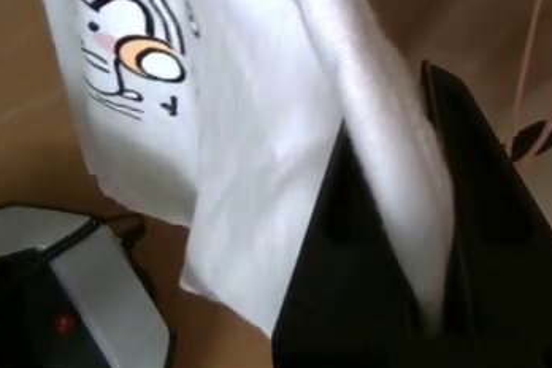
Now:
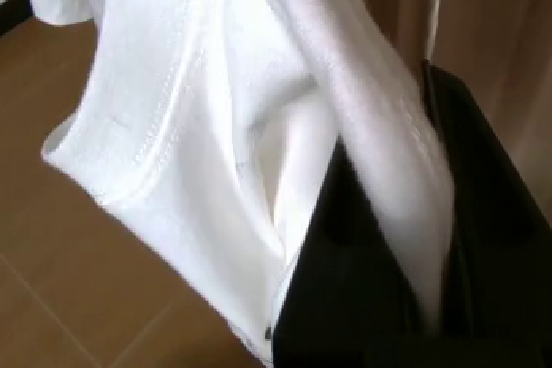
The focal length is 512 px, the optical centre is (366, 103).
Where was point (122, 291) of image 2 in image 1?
out of view
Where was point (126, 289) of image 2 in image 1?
out of view
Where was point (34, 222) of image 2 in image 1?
out of view
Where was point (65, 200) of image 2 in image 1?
out of view
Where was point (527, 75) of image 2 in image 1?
out of view
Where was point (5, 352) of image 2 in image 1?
out of view
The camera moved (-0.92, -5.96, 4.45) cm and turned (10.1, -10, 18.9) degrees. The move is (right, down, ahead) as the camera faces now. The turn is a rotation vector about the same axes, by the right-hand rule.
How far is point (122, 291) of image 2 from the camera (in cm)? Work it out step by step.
Same point in image 1: out of view, so can't triangulate
Depth ≈ 110.8 cm
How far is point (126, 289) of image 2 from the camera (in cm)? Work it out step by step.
Same point in image 1: out of view, so can't triangulate
Depth ≈ 111.0 cm
